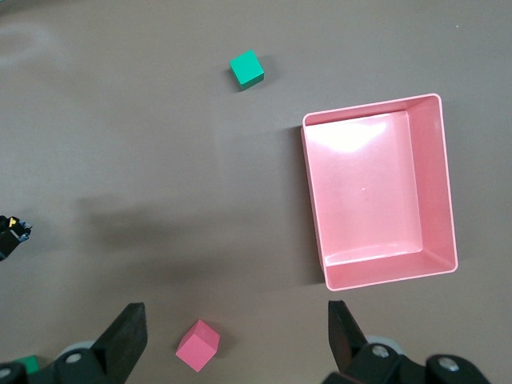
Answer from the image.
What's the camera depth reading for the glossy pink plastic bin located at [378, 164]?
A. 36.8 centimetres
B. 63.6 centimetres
B.
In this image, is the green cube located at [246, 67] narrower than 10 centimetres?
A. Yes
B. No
A.
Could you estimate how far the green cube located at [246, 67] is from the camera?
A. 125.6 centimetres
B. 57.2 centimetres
B.
